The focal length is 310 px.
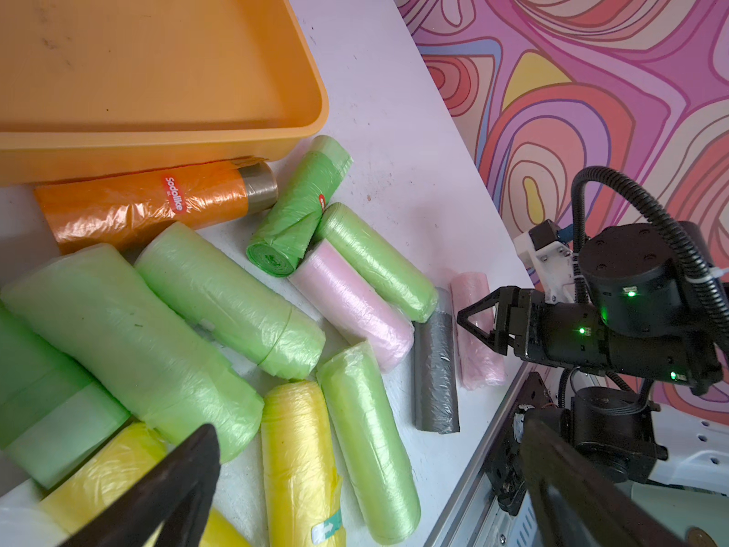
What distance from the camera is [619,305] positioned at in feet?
0.744

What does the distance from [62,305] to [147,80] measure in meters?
0.199

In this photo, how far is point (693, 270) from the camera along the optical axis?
0.194m

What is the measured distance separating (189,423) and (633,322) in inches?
12.32

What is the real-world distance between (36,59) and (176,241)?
6.60 inches

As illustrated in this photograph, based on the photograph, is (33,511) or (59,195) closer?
(33,511)

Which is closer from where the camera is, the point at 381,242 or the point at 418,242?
the point at 381,242

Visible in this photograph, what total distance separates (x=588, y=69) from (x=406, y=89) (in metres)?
0.290

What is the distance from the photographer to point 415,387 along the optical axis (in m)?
0.338

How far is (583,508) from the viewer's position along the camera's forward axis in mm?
68

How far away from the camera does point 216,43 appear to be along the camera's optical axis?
0.308 metres

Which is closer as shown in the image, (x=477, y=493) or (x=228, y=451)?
(x=228, y=451)

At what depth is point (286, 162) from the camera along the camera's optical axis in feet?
1.051

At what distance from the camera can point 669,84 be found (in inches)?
16.91

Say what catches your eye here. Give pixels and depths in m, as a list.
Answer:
- orange roll (145,203): 0.200 m

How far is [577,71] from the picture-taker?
49.1 centimetres

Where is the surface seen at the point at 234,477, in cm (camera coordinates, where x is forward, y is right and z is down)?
(22.2, -9.3, 13.7)

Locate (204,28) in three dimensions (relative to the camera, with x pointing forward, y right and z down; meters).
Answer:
(0.305, -0.161, -0.231)
